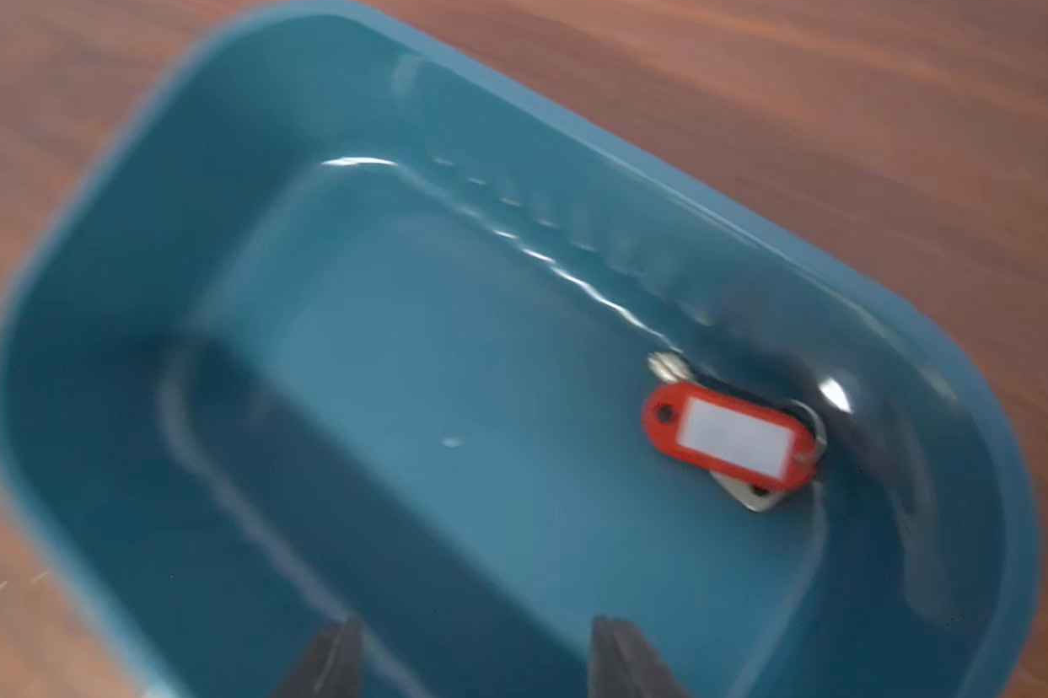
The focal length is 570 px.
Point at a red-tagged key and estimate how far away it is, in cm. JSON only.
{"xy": [714, 431], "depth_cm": 16.7}
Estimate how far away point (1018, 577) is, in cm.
10.7
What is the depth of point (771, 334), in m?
0.16
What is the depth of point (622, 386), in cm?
18.8
